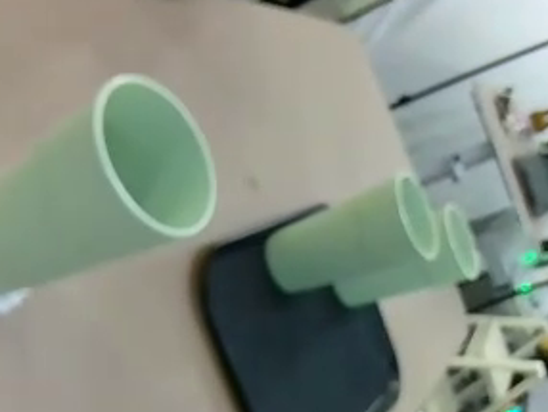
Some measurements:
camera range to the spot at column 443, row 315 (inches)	44
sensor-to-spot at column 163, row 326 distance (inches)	22
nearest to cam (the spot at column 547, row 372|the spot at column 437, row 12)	spot at column 547, row 372
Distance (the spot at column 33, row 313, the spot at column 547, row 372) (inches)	96
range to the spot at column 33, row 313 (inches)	17
